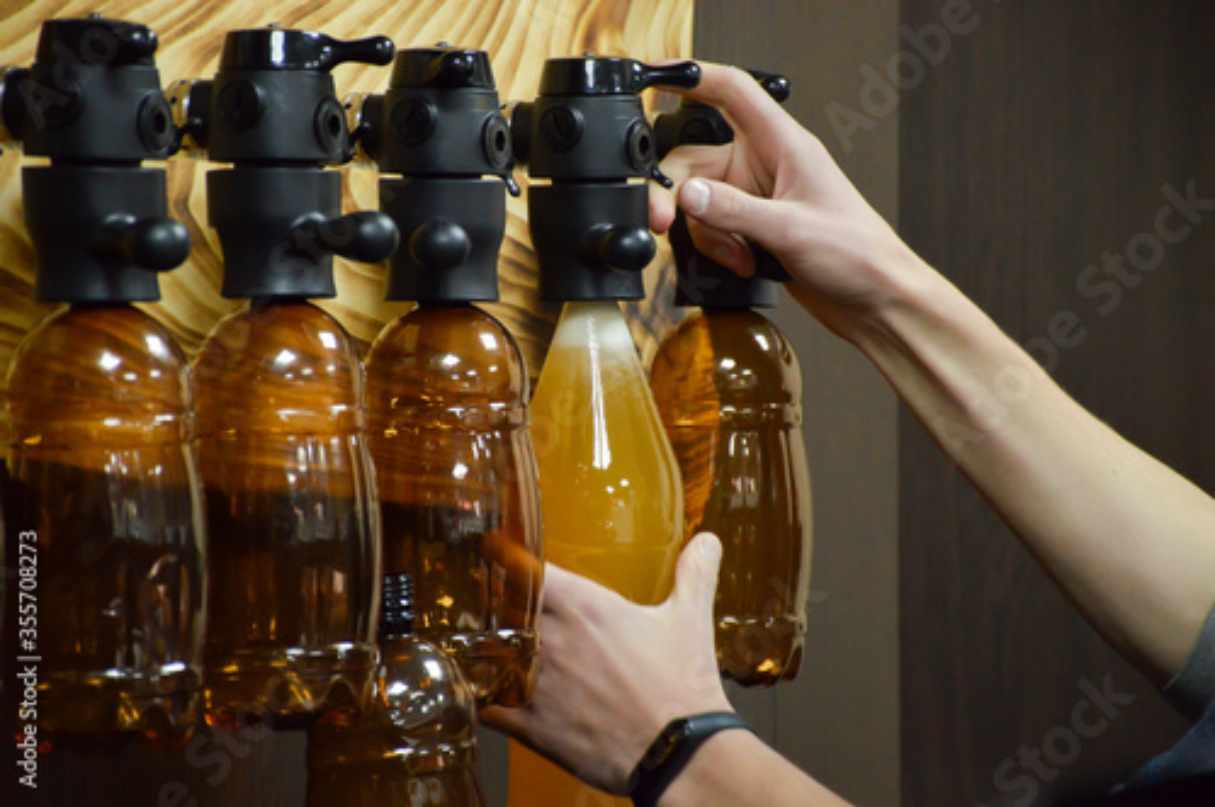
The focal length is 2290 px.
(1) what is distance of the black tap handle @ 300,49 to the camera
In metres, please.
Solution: 1.133 m.
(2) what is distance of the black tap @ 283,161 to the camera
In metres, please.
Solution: 1.143 m.
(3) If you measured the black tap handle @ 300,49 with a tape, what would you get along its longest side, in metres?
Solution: 0.084 m.
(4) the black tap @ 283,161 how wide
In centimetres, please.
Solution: 7.2 cm.
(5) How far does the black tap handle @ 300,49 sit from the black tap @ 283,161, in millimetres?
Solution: 56 mm.
